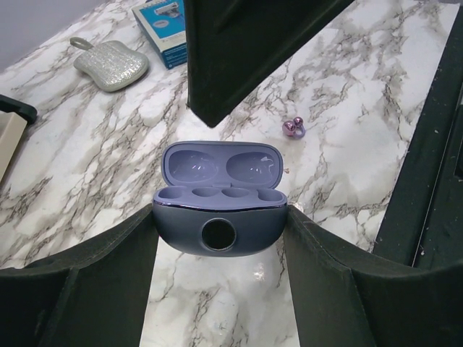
Q1. Give me the width of the charging case at (x=219, y=209), please. (in centimetres)
A1. 6.0

Q2. Report the depth value at the lid at (x=219, y=164). (in centimetres)
A2. 14.0

Q3. Can you tell me whether the charging case at (x=219, y=209) or the marble at (x=85, y=170) is closer to the camera?
A3. charging case

